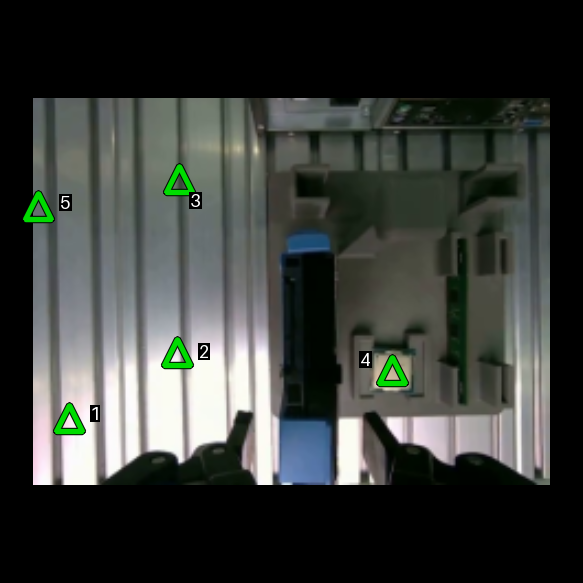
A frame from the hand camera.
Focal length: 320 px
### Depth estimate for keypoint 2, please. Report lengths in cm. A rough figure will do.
29 centimeters.

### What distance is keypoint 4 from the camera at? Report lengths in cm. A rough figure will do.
27 centimeters.

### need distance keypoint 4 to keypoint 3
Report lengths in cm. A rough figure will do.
25 centimeters.

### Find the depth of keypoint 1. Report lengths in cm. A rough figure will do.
29 centimeters.

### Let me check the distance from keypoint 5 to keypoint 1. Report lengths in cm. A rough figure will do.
20 centimeters.

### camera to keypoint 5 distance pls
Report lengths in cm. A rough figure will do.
29 centimeters.

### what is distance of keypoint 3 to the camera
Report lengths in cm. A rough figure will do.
29 centimeters.

